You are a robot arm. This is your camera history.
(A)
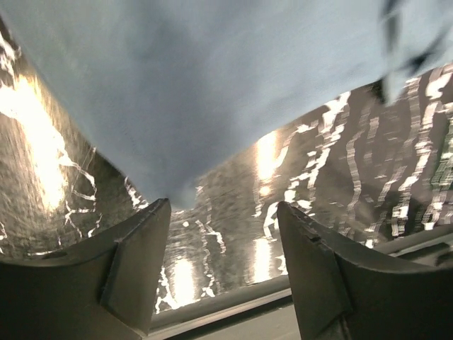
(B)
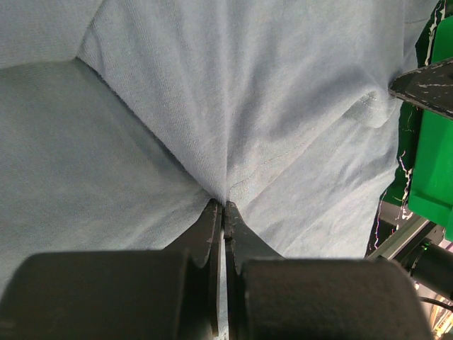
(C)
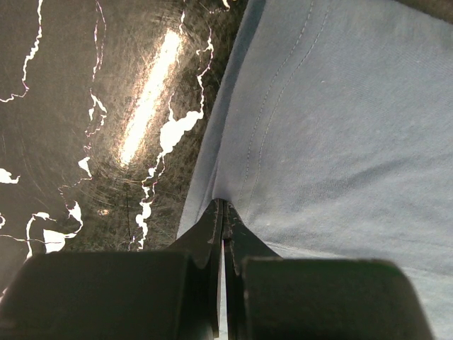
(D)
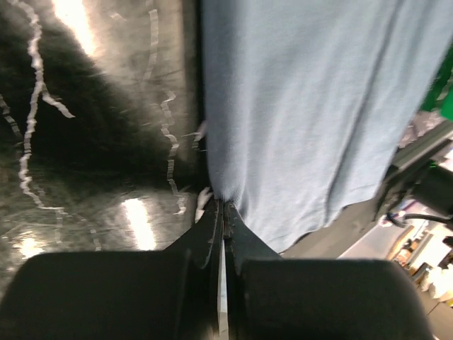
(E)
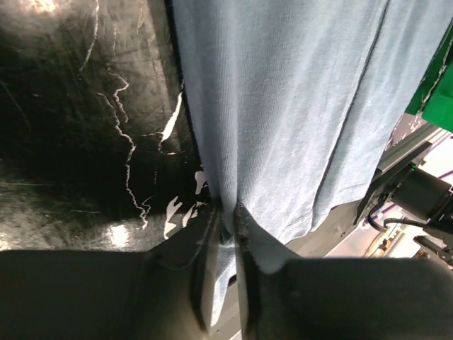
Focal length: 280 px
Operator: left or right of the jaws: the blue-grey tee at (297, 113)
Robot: Right
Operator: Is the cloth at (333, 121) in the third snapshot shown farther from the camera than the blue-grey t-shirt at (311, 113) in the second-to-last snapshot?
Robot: No
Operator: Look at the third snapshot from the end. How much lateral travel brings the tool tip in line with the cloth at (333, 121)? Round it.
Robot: Right by 2 inches
